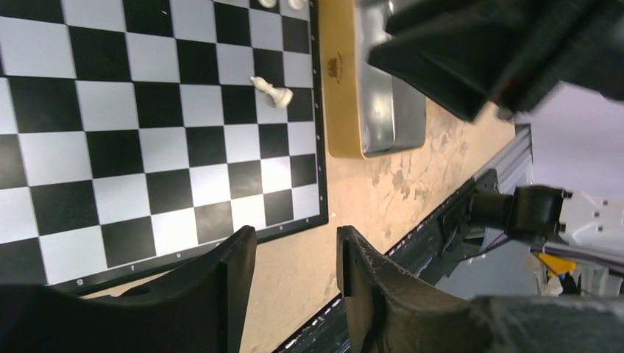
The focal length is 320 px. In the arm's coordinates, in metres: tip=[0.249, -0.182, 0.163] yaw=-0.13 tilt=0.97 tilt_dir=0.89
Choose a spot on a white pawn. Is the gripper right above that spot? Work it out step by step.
White pawn: at (280, 95)
Where the gripper would land: (203, 203)
Error right in the picture ≈ 0.069 m
Error up in the picture ≈ 0.095 m
Picture right, in the arm's axes = (cos(yaw), sin(yaw)) = (cos(-0.13), sin(-0.13)) = (0.992, -0.130)
Picture up, in the arm's axes = (-sin(yaw), cos(yaw)) = (0.130, 0.992)
Move = error right · picture right + error up · picture up = 0.069 · (0.992, -0.130) + 0.095 · (0.130, 0.992) = (0.081, 0.085) m
Target = tip + move = (0.249, -0.182) + (0.081, 0.085) = (0.330, -0.097) m
Distance to move = √(0.081² + 0.085²) = 0.117 m
Lined up (within 0.02 m)? 0.117 ≥ 0.02, so no
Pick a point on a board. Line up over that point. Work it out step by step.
Board: at (157, 157)
Where the gripper would land: (203, 203)
Error right in the picture ≈ -0.035 m
Error up in the picture ≈ 0.036 m
Picture right, in the arm's axes = (cos(yaw), sin(yaw)) = (cos(-0.13), sin(-0.13)) = (0.992, -0.130)
Picture up, in the arm's axes = (-sin(yaw), cos(yaw)) = (0.130, 0.992)
Move = error right · picture right + error up · picture up = -0.035 · (0.992, -0.130) + 0.036 · (0.130, 0.992) = (-0.030, 0.040) m
Target = tip + move = (0.249, -0.182) + (-0.030, 0.040) = (0.219, -0.142) m
Distance to move = √((-0.030)² + 0.040²) = 0.050 m
Already lined up (within 0.02 m)? 0.050 ≥ 0.02, so no
